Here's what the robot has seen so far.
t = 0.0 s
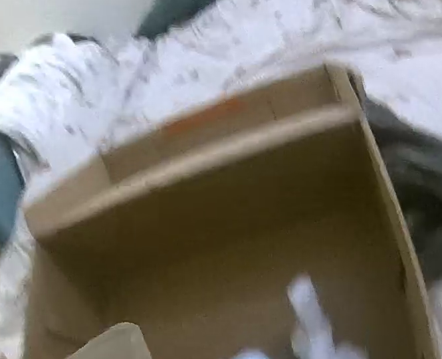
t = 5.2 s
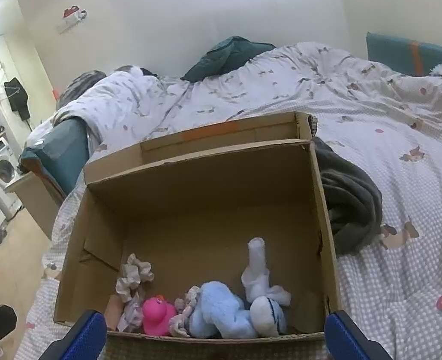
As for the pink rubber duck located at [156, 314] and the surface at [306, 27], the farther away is the surface at [306, 27].
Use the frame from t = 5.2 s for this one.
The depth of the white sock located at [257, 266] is 25.7 cm.
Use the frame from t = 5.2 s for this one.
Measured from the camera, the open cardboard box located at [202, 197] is 33.7 cm away.
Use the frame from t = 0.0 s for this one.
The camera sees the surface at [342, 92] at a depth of 35.0 cm.
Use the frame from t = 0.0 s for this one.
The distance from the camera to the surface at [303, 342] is 26.3 cm.
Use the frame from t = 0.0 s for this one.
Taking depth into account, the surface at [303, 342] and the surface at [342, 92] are 21.3 cm apart.
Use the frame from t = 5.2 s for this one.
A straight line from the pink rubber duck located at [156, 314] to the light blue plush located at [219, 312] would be 9.1 cm long.
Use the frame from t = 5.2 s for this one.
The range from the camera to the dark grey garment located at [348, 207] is 30.5 cm.
